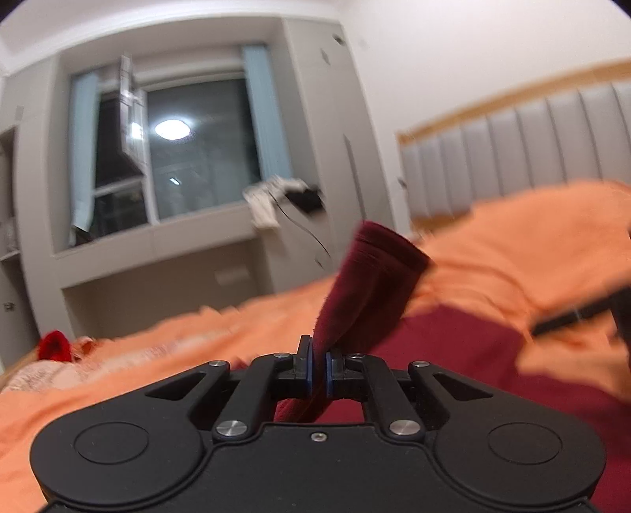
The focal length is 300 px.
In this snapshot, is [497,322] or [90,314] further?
[90,314]

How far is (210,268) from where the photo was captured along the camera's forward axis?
216.9 cm

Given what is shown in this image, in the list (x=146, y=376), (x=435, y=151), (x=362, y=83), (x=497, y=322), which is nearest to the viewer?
(x=497, y=322)

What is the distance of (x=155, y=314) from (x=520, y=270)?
7.488 ft

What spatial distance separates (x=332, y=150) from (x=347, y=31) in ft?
4.041

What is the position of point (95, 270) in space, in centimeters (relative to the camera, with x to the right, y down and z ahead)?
(-138.9, -1.3, 139.4)

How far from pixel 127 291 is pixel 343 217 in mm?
1726

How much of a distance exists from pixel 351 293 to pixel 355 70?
2.536m

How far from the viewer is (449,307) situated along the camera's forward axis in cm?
41.4

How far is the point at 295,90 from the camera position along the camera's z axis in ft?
6.235

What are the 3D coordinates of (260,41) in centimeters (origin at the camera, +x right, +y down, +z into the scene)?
(-58.5, -213.2, 205.5)

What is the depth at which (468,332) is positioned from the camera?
34.8cm

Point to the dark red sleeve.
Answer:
(367, 292)

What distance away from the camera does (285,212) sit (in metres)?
1.846

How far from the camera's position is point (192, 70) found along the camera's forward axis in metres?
1.995

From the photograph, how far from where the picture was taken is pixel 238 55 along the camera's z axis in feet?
6.970

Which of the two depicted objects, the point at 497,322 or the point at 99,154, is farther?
the point at 99,154

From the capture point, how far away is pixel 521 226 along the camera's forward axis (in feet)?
1.801
